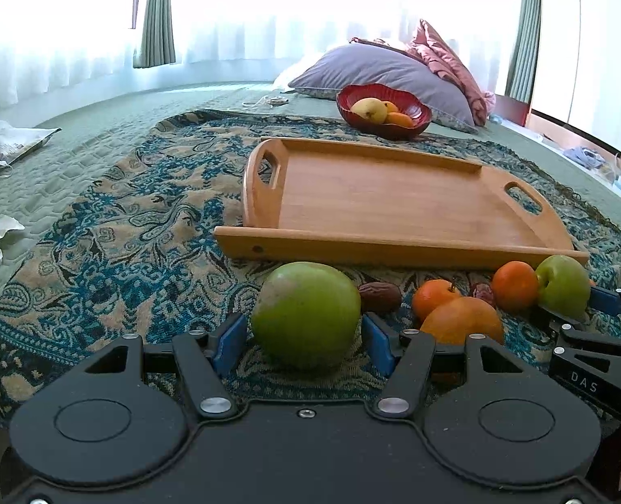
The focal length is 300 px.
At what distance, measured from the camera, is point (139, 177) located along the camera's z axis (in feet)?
1.087

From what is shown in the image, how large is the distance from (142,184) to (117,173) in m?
0.061

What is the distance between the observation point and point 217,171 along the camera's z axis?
1.099ft

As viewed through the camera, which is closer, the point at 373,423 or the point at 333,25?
the point at 373,423

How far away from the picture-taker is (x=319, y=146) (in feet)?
1.341

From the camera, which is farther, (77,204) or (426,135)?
(426,135)

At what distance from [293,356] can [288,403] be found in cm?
7.4

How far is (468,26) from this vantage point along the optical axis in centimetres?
120.2

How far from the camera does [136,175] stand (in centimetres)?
33.7

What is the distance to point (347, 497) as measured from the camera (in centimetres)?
3.7

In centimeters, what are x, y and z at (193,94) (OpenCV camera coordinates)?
(-48.1, -65.0, 105.8)

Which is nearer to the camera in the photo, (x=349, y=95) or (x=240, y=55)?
(x=349, y=95)

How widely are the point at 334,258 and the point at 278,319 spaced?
0.315 ft

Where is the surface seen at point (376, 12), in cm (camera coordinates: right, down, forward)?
(36.4, -129.6, 123.1)

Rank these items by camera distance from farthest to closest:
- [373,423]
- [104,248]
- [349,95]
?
[349,95], [104,248], [373,423]

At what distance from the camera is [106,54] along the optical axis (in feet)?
3.178

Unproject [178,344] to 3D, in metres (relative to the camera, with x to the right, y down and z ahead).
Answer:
(-0.042, 0.030, 0.088)

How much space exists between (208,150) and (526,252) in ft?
1.370

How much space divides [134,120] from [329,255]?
0.749 meters

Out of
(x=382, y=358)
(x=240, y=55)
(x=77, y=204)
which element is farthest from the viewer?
(x=240, y=55)

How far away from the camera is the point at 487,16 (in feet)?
3.728

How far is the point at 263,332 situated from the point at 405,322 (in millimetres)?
94

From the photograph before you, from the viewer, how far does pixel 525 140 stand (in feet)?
3.017
